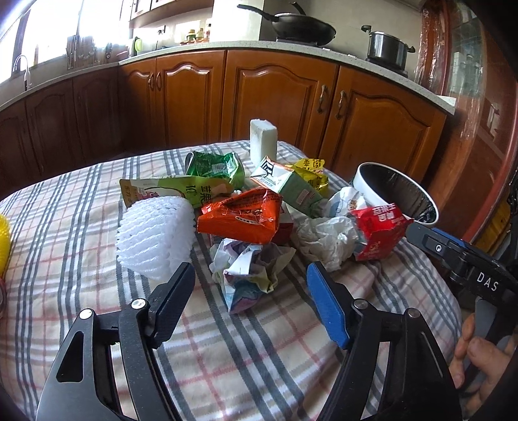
[request] Measure the width of the orange-red wrapper at (x=247, y=217) from the image.
[reply] Just about 6.0cm.
[request] Now find how far the orange-red wrapper at (x=247, y=217) is from the yellow wrapper at (x=310, y=168).
[reply] 17.0cm or so.
[request] camera to the orange-red wrapper at (x=247, y=217) distance pls
[reply] About 14.9cm.
[request] If I'm looking through this camera, how far away is the yellow wrapper at (x=310, y=168)?
[reply] Looks like 27.6cm.
